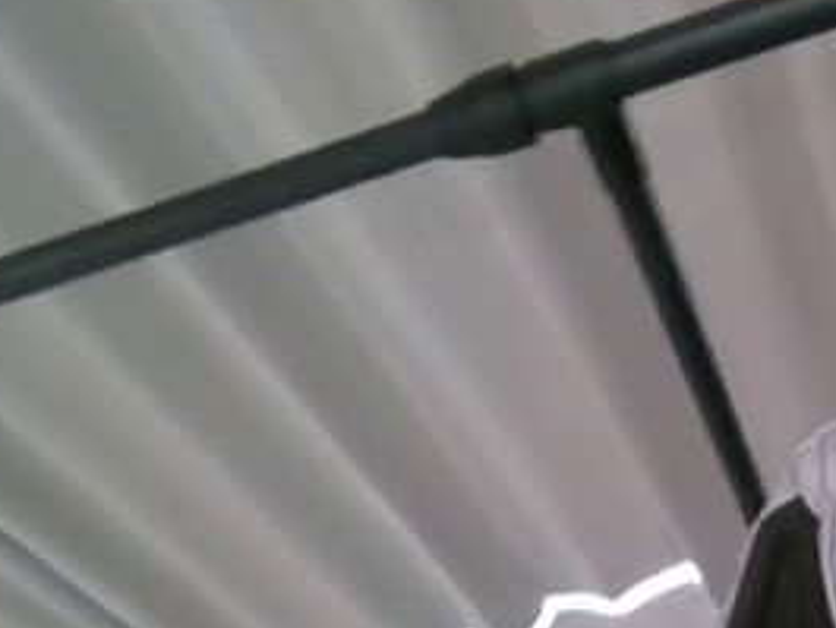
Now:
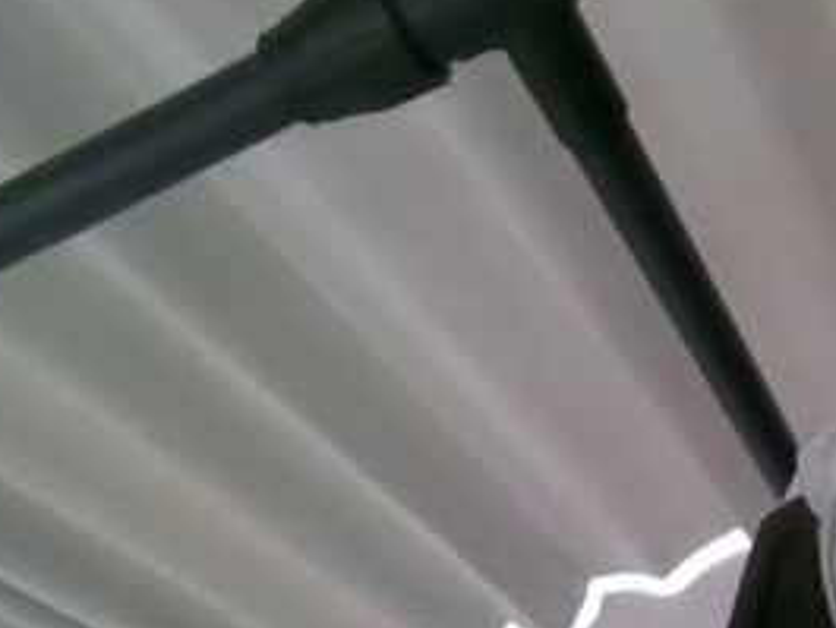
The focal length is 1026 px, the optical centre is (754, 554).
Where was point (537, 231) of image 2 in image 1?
[542, 277]
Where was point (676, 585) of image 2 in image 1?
[625, 607]
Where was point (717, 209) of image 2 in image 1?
[697, 276]
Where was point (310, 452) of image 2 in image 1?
[314, 449]
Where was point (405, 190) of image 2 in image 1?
[435, 230]
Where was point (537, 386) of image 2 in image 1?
[524, 412]
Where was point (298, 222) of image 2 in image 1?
[338, 246]
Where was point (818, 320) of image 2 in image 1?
[774, 380]
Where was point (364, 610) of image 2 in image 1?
[337, 604]
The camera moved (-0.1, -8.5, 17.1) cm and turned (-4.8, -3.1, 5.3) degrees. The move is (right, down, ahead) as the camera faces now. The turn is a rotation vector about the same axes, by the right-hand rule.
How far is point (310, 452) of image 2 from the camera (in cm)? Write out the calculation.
Same point in image 1: (314, 449)
Lens distortion: small
With the camera's turn undone = (314, 449) rotated by (4.8, 3.1, -5.3) degrees = (362, 403)
Parallax in x = 362 - 310 = 52 px
Pixels from centre = 362 - 754 = -392 px
Depth = (focal length * move right - pixels from centre * move ahead) / parallax = (1026 * (-0.1) - (-392) * 17.1) / 52 = (-102.6 - (-6703.2)) / 52 = 6600.6 / 52 = 126.9 cm
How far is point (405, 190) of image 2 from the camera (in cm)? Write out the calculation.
Same point in image 1: (435, 230)
Lens distortion: small
With the camera's turn undone = (435, 230) rotated by (4.8, 3.1, -5.3) degrees = (454, 168)
Parallax in x = 454 - 405 = 49 px
Pixels from centre = 454 - 754 = -300 px
Depth = (focal length * move right - pixels from centre * move ahead) / parallax = (1026 * (-0.1) - (-300) * 17.1) / 49 = (-102.6 - (-5130)) / 49 = 5027.4 / 49 = 102.6 cm
